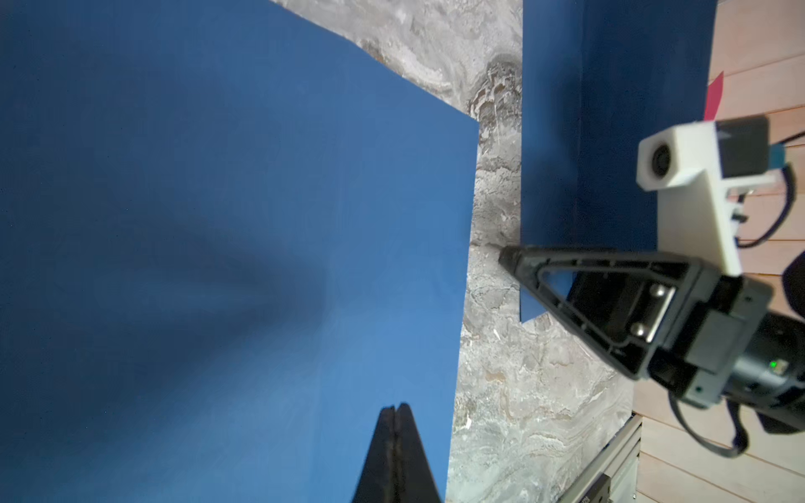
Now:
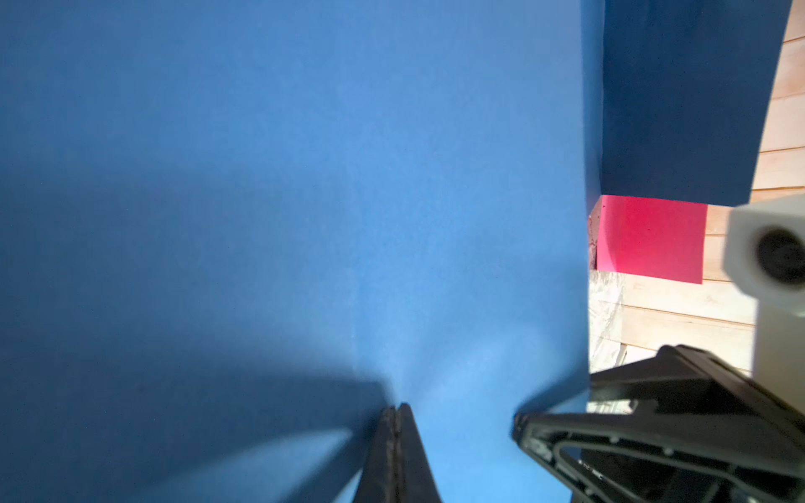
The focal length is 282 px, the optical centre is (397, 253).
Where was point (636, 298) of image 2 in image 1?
hidden
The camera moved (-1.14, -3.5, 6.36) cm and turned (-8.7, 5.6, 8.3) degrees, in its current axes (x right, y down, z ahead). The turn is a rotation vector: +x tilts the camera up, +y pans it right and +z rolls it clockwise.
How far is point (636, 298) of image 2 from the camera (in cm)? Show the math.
In image 1: hidden, so can't triangulate
Depth: about 54.4 cm
